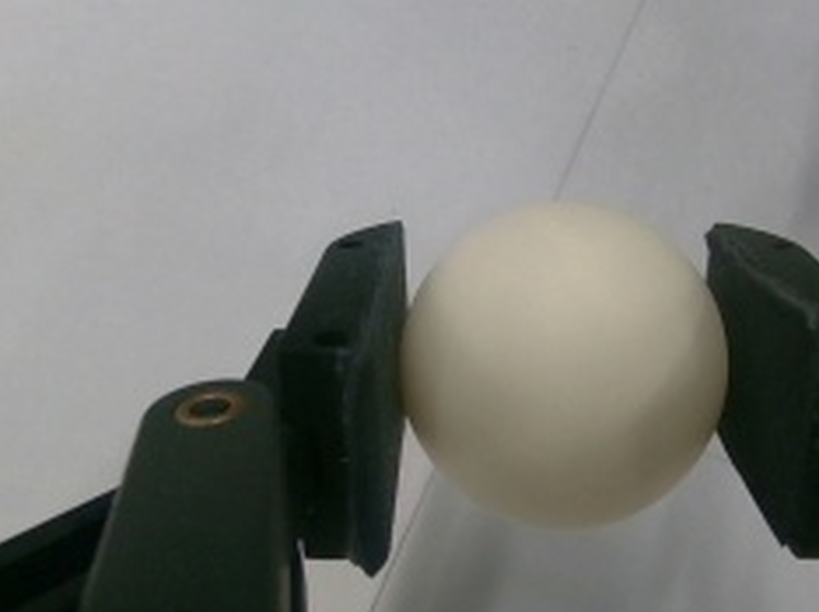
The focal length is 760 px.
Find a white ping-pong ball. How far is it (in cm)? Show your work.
Location: (561, 358)
Edge pixels: (404, 365), (726, 365)
Size in pixels = 726 - 404 = 322 px
Actual size ≈ 4.3 cm
Depth = focal length · actual size / size in pixels = 760 · 4.3 / 322 = 10.1 cm
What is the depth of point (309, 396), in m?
0.08
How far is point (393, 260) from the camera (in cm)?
10.7
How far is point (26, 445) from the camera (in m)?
0.14
